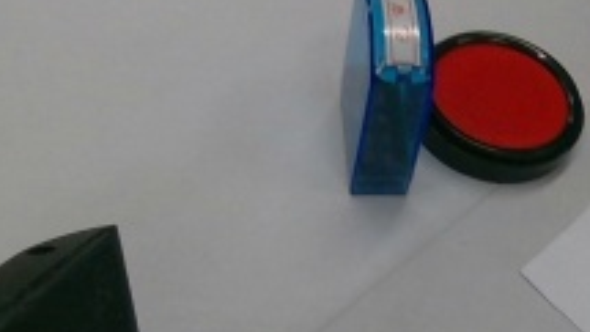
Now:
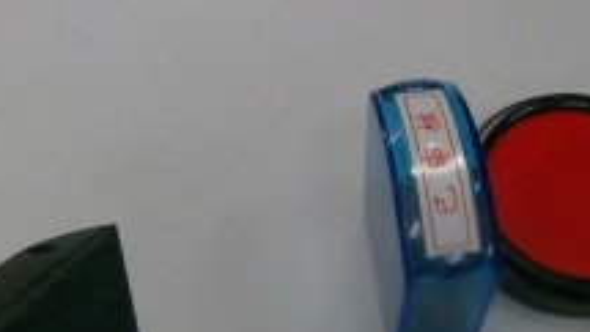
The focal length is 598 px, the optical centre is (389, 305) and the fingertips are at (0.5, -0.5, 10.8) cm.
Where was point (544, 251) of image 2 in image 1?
[468, 124]
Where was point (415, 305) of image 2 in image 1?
[371, 120]
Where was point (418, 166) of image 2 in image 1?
[388, 22]
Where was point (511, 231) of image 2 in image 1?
[446, 111]
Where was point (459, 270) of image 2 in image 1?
[405, 78]
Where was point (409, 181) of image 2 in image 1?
[381, 36]
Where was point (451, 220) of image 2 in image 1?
[405, 47]
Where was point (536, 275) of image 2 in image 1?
[460, 139]
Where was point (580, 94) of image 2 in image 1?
[503, 32]
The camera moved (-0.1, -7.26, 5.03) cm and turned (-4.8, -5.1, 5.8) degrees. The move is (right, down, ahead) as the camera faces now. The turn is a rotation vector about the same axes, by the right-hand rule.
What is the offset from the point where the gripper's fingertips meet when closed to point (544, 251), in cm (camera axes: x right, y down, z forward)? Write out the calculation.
In image 1: (468, 124)
Lens distortion: small
Corrected for the turn = (468, 124) rotated by (4.8, 5.1, -5.8) degrees = (504, 54)
Shift in y = 54 - 251 = -197 px
Pixels from centre = 54 - 305 = -251 px
Depth = (focal length × move down - pixels from centre × move ahead) / shift = (598 × (-7.26) - (-251) × 5.03) / (-197) = (-4341.48 - (-1262.53)) / (-197) = -3078.95 / (-197) = 15.6 cm
Right of the camera = (x - centre x) × depth / focal length = (544 - 389) × 15.6 / 598 = 4.0 cm
Down from the camera = (y - centre y) × depth / focal length = (251 - 305) × 15.6 / 598 = -1.4 cm
Offset = (right, down, depth) - fingertips = (4.0, -1.4, 15.6) - (0.5, -0.5, 10.8) = (3.5, -0.9, 4.8) cm
Between the fingers? no
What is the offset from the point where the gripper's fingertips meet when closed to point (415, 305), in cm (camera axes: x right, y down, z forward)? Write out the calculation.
In image 1: (371, 120)
Lens distortion: small
Corrected for the turn = (371, 120) rotated by (4.8, 5.1, -5.8) degrees = (403, 64)
Shift in y = 64 - 305 = -241 px
Pixels from centre = 64 - 305 = -241 px
Depth = (focal length × move down - pixels from centre × move ahead) / shift = (598 × (-7.26) - (-241) × 5.03) / (-241) = (-4341.48 - (-1212.23)) / (-241) = -3129.25 / (-241) = 13.0 cm
Right of the camera = (x - centre x) × depth / focal length = (415 - 389) × 13.0 / 598 = 0.6 cm
Down from the camera = (y - centre y) × depth / focal length = (305 - 305) × 13.0 / 598 = 0.0 cm
Offset = (right, down, depth) - fingertips = (0.6, 0.0, 13.0) - (0.5, -0.5, 10.8) = (0.1, 0.5, 2.2) cm
Between the fingers? no
